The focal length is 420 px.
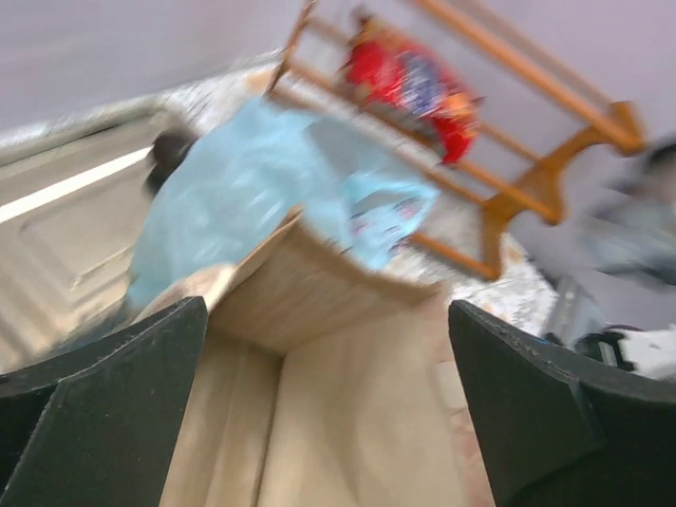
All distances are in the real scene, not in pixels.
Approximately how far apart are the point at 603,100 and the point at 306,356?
23.19 inches

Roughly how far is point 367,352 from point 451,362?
0.086 m

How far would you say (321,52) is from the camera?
600mm

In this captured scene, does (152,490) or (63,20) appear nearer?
(152,490)

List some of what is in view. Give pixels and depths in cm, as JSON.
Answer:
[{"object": "paper bag", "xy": [338, 412], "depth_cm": 41.0}]

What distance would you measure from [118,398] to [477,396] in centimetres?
9.5

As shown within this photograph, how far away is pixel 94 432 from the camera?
0.264ft

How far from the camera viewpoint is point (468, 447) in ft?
1.060

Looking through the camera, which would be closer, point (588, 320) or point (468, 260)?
point (468, 260)

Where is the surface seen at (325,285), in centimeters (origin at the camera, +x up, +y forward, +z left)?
(-2.2, 32.3, 0.3)

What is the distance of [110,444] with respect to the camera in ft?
0.283

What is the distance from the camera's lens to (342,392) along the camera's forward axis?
0.410 metres

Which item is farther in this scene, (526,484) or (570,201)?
(570,201)

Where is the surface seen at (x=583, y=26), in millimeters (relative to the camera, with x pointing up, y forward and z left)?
(373, 663, -411)

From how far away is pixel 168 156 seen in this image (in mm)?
507

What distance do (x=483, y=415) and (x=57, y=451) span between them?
10.2cm

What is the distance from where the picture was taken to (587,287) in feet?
2.913

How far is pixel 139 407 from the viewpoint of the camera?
0.100 m
